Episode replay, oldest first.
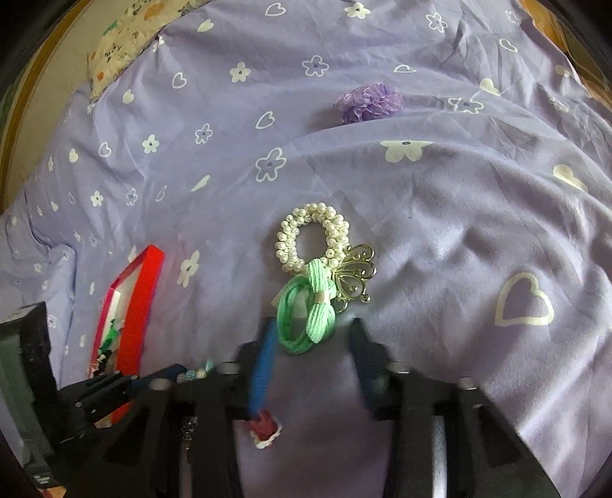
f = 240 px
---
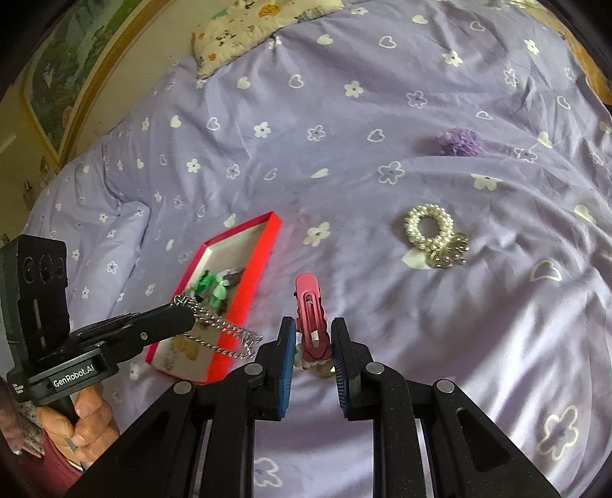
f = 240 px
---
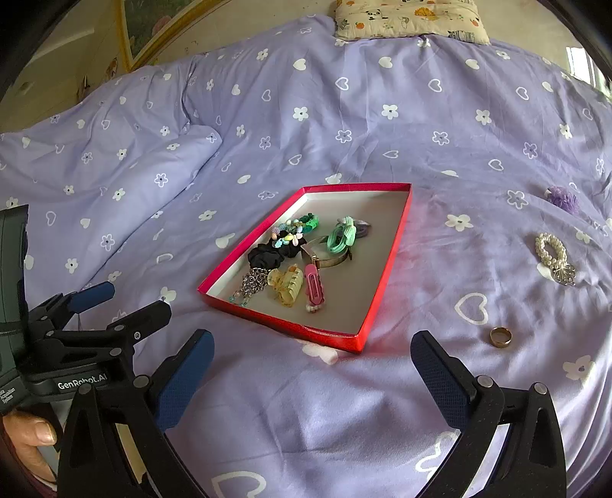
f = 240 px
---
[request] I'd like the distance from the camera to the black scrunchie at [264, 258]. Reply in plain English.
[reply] 28.7 centimeters.
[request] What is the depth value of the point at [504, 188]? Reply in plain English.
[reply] Looks like 30.0 centimeters.
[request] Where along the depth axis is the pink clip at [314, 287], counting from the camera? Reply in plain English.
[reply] Depth: 24.4 centimeters.
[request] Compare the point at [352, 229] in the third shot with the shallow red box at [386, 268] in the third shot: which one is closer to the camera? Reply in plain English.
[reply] The shallow red box at [386, 268] in the third shot is in front.
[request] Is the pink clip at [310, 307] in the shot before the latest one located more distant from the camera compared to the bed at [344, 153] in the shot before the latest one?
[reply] no
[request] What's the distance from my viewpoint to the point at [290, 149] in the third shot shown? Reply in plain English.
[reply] Roughly 58.1 centimeters.
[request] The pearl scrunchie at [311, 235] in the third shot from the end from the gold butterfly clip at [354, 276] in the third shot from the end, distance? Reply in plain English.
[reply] That's roughly 4.8 centimeters.
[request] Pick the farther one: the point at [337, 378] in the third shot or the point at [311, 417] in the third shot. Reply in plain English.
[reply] the point at [337, 378] in the third shot
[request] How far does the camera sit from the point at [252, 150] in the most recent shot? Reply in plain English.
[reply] Depth: 63.8 centimeters.
